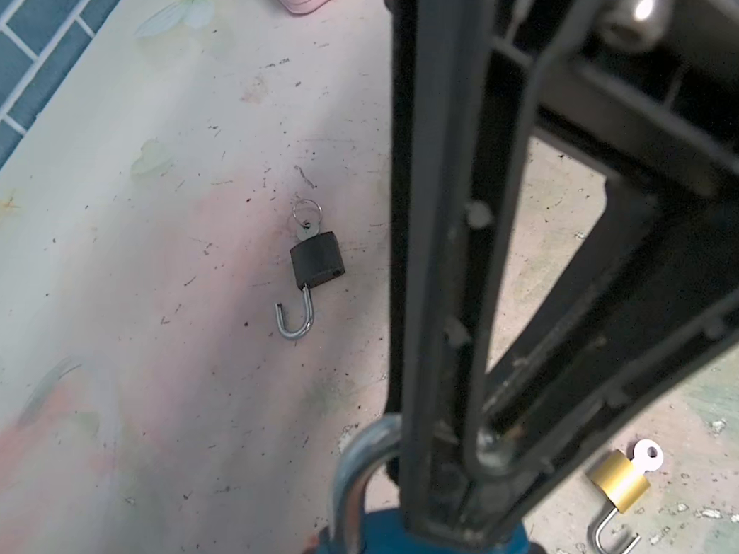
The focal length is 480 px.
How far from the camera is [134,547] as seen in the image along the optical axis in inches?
11.36

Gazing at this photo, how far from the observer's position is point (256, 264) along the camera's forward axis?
13.64 inches

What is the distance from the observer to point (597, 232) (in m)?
0.088

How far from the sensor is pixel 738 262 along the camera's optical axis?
5.9cm

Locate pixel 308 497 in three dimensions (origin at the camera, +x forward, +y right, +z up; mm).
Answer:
(269, -33, -116)

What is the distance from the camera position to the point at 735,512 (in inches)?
8.11

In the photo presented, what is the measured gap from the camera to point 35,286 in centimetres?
40.0

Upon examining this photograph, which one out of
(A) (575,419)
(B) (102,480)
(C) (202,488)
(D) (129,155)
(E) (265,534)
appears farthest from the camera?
(D) (129,155)

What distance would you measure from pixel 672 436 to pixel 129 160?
44.2cm

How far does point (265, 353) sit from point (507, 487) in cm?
26.1

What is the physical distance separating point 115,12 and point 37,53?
8.2 cm

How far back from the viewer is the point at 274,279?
0.337 meters

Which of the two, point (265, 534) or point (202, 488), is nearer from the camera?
point (265, 534)

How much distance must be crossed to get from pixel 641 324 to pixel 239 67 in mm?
441

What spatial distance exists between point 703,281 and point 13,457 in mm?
411

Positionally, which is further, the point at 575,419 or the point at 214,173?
the point at 214,173

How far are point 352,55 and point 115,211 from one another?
0.226 meters

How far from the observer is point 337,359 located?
29.8 cm

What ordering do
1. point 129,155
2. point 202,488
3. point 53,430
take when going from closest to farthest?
point 202,488 → point 53,430 → point 129,155

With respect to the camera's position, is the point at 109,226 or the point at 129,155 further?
the point at 129,155

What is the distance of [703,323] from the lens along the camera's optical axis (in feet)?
0.194

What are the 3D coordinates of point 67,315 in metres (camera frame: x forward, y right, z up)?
(0.378, -0.220, -0.027)

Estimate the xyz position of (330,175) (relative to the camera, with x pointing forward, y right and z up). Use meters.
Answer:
(0.360, -0.028, 0.069)
